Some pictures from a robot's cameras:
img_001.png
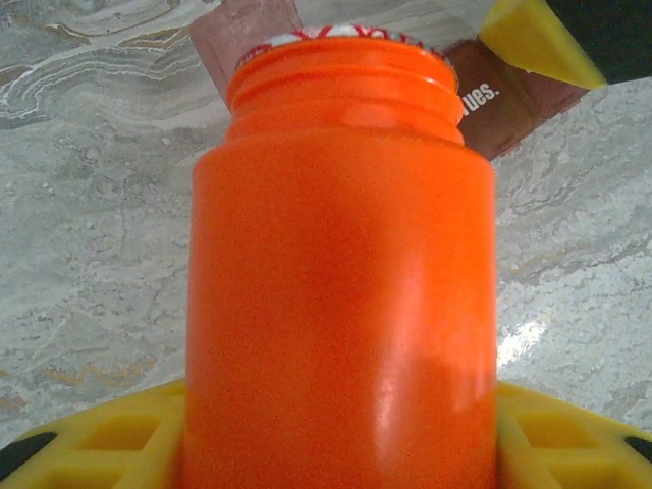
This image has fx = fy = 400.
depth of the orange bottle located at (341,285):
54 millimetres
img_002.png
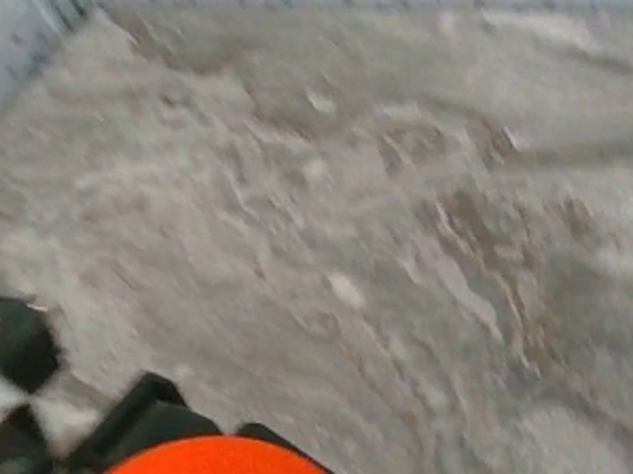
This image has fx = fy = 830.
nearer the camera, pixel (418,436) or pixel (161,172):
pixel (418,436)
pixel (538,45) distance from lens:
587 millimetres
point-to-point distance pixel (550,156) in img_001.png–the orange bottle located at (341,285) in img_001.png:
139 millimetres
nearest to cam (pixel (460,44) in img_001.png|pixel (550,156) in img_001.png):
pixel (460,44) in img_001.png
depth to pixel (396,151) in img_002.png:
570 millimetres
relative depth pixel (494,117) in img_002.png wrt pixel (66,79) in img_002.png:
-228 millimetres
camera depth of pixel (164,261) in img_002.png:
580 millimetres
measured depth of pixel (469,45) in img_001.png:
134 millimetres
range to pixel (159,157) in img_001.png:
136 millimetres
